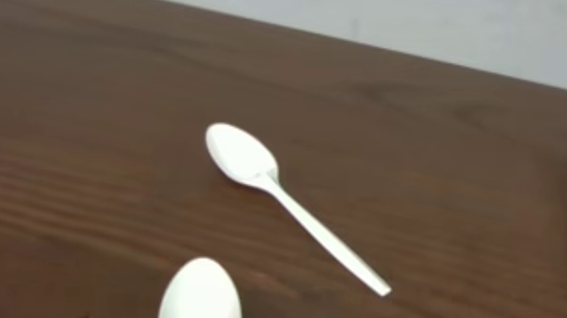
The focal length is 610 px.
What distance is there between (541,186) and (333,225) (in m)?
0.174

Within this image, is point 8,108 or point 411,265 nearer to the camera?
point 411,265

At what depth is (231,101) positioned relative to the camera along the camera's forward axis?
0.487m

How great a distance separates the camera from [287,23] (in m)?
0.621

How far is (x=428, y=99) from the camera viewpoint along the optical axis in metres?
0.527

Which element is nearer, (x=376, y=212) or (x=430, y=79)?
(x=376, y=212)

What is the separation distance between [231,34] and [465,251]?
0.328 m

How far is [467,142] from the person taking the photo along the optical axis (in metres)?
0.473

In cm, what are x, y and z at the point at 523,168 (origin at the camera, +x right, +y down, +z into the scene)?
(18.8, 0.8, 45.0)

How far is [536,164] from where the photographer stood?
0.457 m

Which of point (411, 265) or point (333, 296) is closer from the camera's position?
point (333, 296)

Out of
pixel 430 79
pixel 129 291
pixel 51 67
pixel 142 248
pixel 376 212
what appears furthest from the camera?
pixel 430 79

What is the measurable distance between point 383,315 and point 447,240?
80 mm

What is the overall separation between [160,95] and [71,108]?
0.063 m

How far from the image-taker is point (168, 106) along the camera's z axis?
1.547ft

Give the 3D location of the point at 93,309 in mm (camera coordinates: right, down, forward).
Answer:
(-87, 71, 309)

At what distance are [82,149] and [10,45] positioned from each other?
16.3 cm

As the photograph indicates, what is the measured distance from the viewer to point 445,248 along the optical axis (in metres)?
0.365

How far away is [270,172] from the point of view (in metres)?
0.400

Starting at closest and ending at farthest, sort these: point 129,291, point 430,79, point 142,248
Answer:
point 129,291, point 142,248, point 430,79

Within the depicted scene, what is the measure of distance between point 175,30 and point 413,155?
264mm

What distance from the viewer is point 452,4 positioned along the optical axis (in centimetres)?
56.4

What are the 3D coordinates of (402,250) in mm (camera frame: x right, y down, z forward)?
(73, 55, 360)
